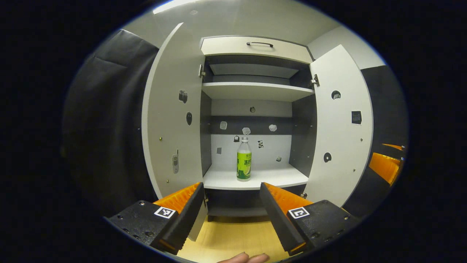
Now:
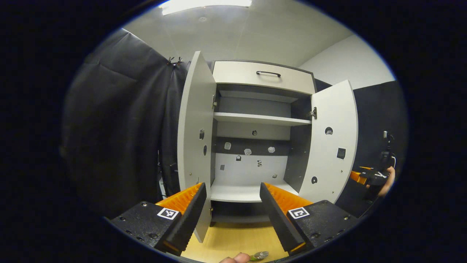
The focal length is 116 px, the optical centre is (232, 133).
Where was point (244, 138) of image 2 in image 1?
[242, 115]
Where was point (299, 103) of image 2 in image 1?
[298, 79]
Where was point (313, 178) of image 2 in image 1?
[326, 155]
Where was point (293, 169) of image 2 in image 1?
[299, 149]
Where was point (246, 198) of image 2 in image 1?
[246, 184]
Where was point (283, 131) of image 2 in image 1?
[284, 107]
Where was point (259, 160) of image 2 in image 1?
[260, 141]
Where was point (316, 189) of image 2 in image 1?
[331, 169]
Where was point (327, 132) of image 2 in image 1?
[334, 96]
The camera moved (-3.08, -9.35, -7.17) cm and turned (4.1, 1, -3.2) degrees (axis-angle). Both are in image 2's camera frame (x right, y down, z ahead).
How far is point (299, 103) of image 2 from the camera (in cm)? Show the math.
In image 1: (298, 79)
Lens distortion: too large to triangulate
Depth ≈ 59.0 cm
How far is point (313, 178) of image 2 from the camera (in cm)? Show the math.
In image 1: (326, 155)
Lens distortion: too large to triangulate
Depth ≈ 37.7 cm
